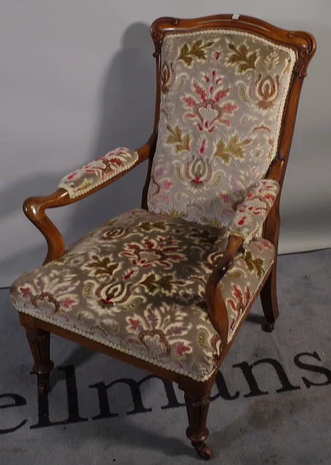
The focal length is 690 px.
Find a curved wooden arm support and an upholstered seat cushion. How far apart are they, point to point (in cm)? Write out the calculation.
Curved wooden arm support: pixel (64, 199), depth: about 182.3 cm
Upholstered seat cushion: pixel (145, 288), depth: about 172.6 cm
Difference across the image: about 31.8 cm
Depth difference = 182.3 - 172.6 = 9.7 cm
Distance = sqrt(difference across the image^2 + depth difference^2) = sqrt(31.8^2 + 9.7^2) = 33.2 cm
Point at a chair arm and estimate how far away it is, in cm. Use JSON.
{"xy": [241, 241], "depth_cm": 162.5}
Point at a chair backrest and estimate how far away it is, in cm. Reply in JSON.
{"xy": [222, 111], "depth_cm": 195.3}
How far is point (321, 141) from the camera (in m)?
2.417
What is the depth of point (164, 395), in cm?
200.1
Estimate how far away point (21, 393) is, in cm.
201.9
